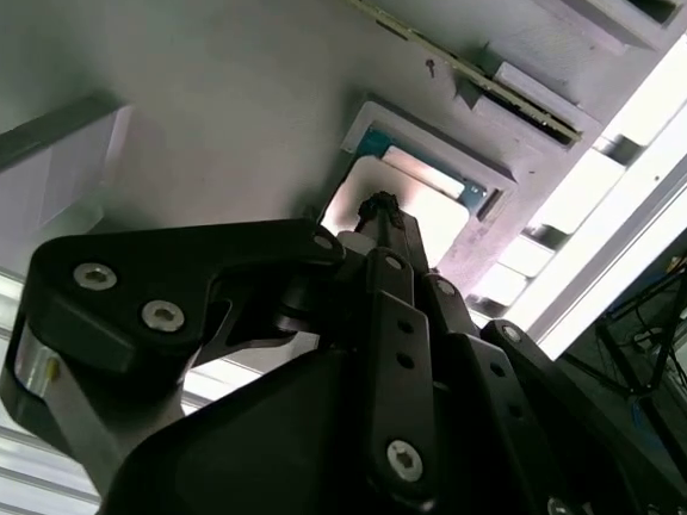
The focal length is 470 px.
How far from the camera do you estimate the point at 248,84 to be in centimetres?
15.3

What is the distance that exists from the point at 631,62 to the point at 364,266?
10.5cm

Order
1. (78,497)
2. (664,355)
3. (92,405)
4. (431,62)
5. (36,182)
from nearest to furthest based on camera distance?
1. (92,405)
2. (36,182)
3. (431,62)
4. (78,497)
5. (664,355)

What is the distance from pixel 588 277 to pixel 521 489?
14.7cm

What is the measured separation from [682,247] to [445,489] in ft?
4.22

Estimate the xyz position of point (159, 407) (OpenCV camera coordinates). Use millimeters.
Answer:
(-29, 23, 74)

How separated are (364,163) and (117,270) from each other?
0.09m

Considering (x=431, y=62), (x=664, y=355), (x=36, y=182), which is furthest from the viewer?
(x=664, y=355)

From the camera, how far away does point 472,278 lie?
0.19 metres

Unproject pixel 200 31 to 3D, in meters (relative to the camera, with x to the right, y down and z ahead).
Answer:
(-0.044, -0.070, 0.146)

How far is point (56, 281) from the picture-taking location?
0.07 meters

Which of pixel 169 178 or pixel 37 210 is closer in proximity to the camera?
pixel 37 210

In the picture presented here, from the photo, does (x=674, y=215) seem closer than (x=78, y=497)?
Yes

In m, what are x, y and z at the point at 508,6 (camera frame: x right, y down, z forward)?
(0.049, -0.074, 0.137)

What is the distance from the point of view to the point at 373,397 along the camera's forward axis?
7.3 cm

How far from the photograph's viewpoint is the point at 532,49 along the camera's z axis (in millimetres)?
142

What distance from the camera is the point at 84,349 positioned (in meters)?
0.07

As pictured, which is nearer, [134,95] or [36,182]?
[36,182]

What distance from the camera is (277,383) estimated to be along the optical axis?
78mm

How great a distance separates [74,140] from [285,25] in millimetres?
70

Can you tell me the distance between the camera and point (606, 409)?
1386 mm

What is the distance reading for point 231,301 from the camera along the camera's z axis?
0.10 metres
